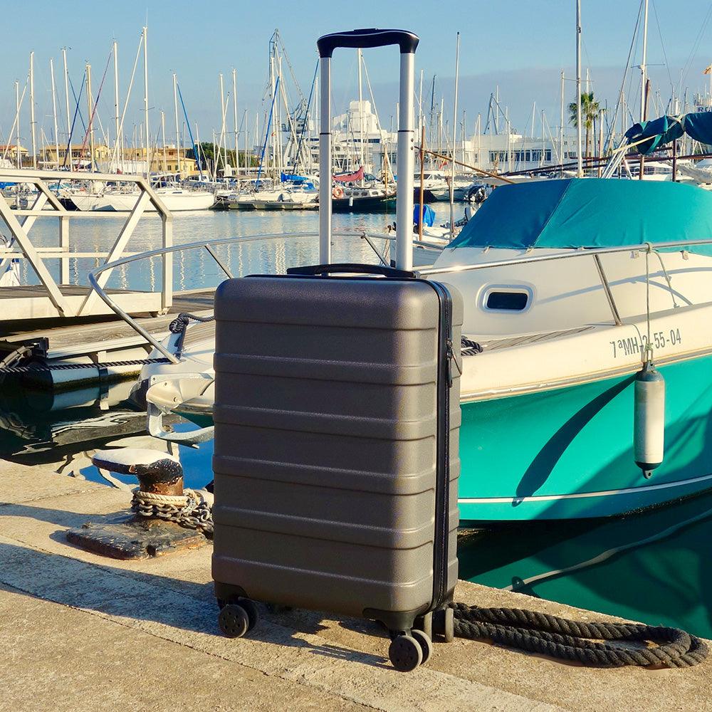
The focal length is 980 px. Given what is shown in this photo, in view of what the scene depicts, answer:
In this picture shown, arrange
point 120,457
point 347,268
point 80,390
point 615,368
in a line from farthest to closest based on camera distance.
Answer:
point 80,390 > point 615,368 > point 120,457 > point 347,268

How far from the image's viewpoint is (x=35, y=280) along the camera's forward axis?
932 inches

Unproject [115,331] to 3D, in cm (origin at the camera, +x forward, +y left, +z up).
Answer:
(1195, 293, 30)

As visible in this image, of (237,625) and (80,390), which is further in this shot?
(80,390)

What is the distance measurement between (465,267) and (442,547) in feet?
8.98

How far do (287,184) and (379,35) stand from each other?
7314 centimetres

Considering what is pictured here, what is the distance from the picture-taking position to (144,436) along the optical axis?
9.96 meters

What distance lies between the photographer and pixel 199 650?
3.00m

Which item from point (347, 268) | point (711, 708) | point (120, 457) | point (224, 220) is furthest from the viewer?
point (224, 220)

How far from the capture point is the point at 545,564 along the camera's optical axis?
621 centimetres

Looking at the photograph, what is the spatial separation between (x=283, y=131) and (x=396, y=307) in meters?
78.5

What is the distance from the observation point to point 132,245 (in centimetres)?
3900

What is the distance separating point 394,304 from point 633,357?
3.66 meters

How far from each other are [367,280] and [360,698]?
118 centimetres

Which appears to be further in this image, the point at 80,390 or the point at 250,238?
the point at 80,390

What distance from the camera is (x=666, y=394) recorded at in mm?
6391

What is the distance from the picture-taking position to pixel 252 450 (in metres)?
3.01

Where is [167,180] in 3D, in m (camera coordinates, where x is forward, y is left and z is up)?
(78.44, 15.06, 14.03)

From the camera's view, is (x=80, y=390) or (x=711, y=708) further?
(x=80, y=390)

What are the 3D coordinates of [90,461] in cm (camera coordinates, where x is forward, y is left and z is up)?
(915, 248, -98)

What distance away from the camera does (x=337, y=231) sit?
22.5ft

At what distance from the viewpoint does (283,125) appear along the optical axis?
7838cm

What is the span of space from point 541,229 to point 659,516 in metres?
2.22
